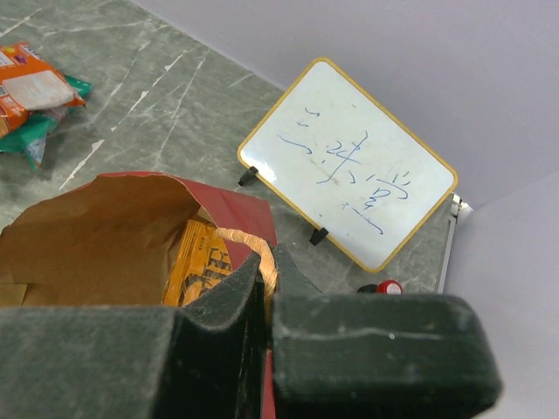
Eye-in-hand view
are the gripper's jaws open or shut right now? they look closed
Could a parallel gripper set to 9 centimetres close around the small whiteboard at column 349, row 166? No
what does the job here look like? packing snack packets into a bag
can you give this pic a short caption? a gripper hovers by an open red bag on a grey marbled surface, with snack packets and a small whiteboard nearby.
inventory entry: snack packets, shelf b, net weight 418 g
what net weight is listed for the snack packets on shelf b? the listed net weight is 418 g.
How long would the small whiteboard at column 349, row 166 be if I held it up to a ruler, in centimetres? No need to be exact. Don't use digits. Thirty centimetres
